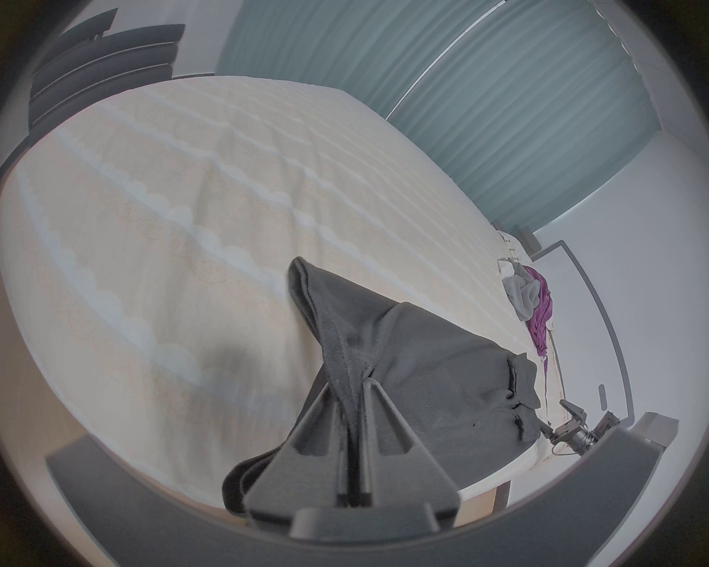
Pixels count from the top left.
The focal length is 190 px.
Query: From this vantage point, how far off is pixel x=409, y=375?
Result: Roughly 0.155 m.
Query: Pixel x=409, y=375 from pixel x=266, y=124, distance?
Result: It's about 0.382 m.
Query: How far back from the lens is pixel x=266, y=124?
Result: Looks like 0.226 m.
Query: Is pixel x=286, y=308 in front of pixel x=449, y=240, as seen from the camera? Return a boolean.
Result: true
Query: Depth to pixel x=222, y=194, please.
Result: Estimated at 0.138 m.
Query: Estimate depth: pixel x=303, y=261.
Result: 0.145 m from the camera.
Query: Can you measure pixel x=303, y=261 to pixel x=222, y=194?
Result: Best guess: 0.097 m.
